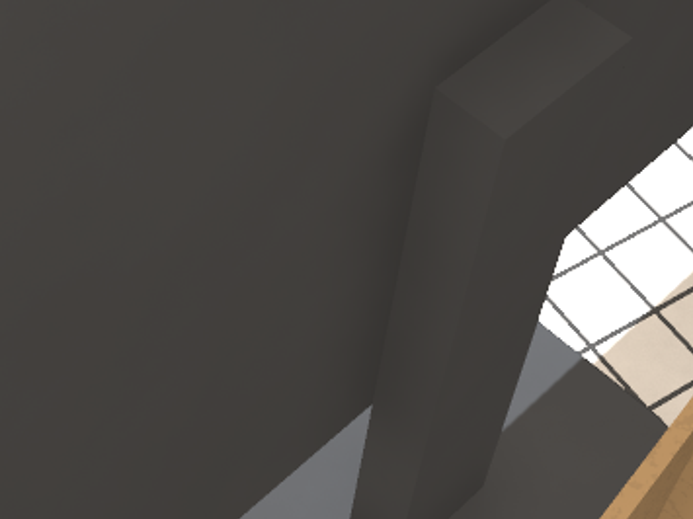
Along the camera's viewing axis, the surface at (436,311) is 0.50m out.
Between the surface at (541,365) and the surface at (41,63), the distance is 0.45m.
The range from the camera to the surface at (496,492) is 0.67m.
